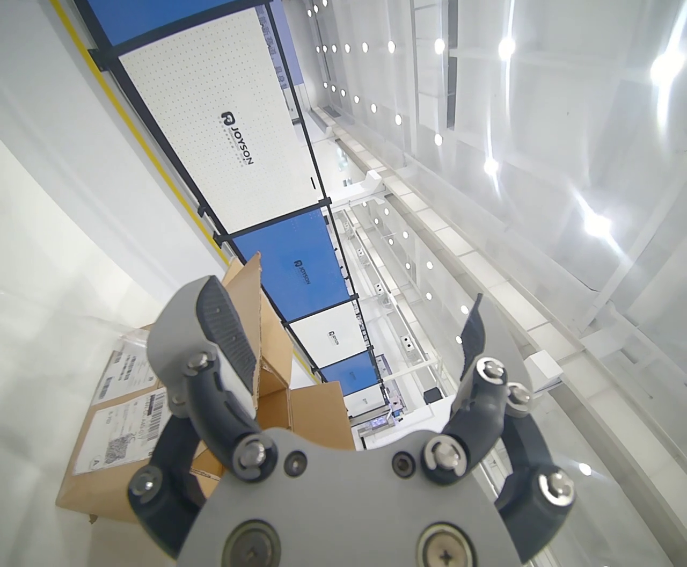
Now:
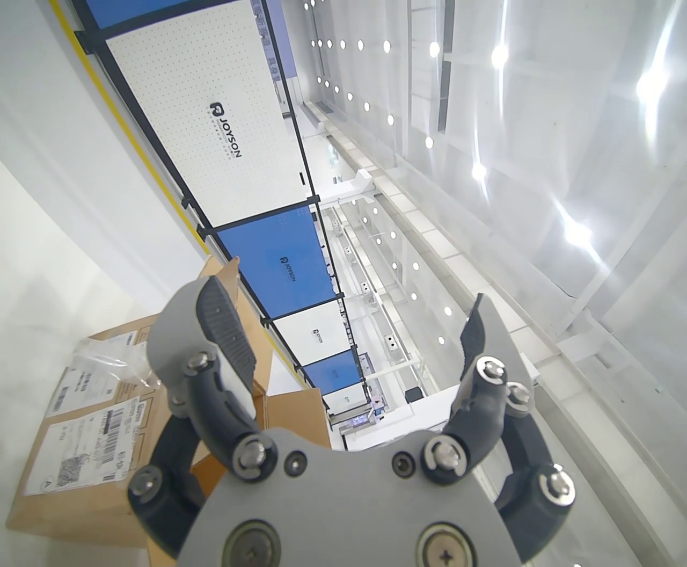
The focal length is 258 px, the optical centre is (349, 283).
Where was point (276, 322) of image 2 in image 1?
[292, 325]
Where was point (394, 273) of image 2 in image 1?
[408, 273]
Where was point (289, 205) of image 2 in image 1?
[301, 209]
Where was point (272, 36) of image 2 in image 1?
[279, 45]
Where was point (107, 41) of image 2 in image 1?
[120, 57]
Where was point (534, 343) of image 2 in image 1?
[556, 339]
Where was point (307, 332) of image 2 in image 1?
[323, 334]
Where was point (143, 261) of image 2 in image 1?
[163, 269]
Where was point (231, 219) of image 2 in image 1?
[245, 225]
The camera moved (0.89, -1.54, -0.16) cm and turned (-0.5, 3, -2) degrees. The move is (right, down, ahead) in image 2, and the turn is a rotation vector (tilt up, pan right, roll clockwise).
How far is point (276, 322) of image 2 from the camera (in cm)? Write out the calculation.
In image 1: (292, 325)
Lens distortion: small
With the camera's turn undone = (292, 325) rotated by (0.5, -3, 2) degrees = (276, 321)
Shift in y = 321 - 322 = -1 px, too small to triangulate
Depth by eye ≈ 358.7 cm
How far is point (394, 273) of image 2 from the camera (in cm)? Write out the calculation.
In image 1: (408, 273)
Lens distortion: small
With the camera's turn undone = (408, 273) rotated by (0.5, -3, 2) degrees = (394, 273)
Shift in x = 394 - 394 = 0 px, too small to triangulate
Depth by eye ≈ 762.5 cm
